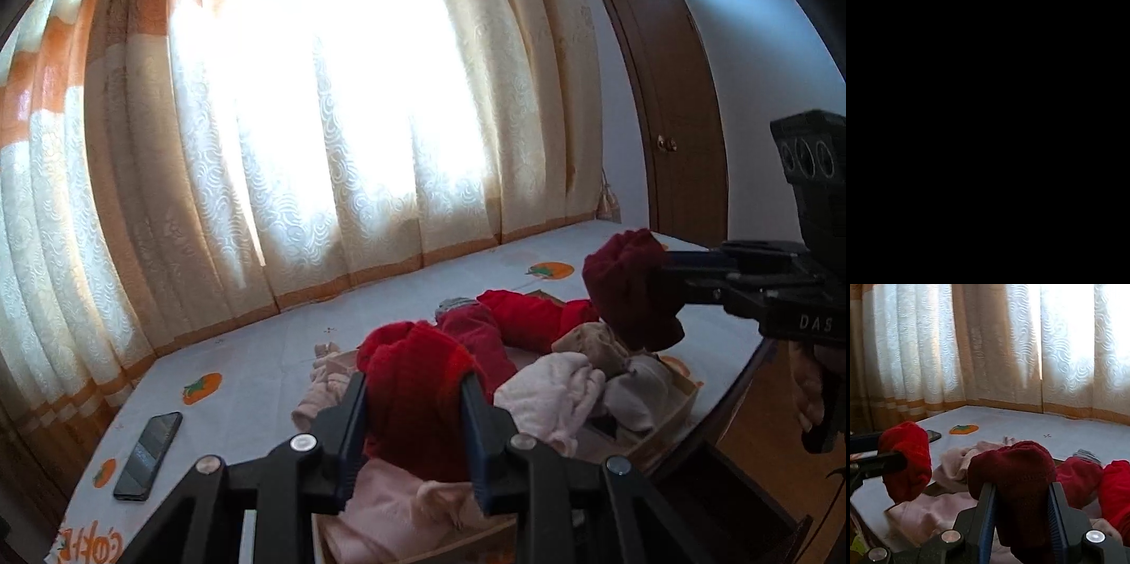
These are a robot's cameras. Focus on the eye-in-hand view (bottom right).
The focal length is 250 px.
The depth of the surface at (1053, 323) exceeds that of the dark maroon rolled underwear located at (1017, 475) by 18.5 in.
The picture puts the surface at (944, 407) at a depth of 38.6 in.
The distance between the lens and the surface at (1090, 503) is 11.6 in.
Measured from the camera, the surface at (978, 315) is 28.8 in away.
